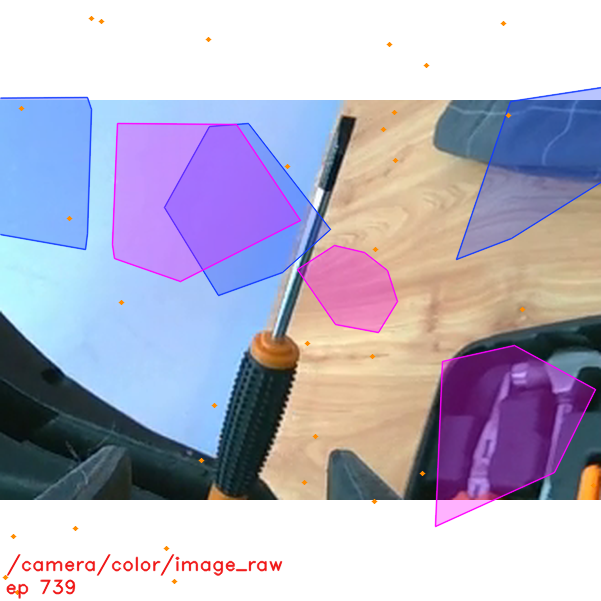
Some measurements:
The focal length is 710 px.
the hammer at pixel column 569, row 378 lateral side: right
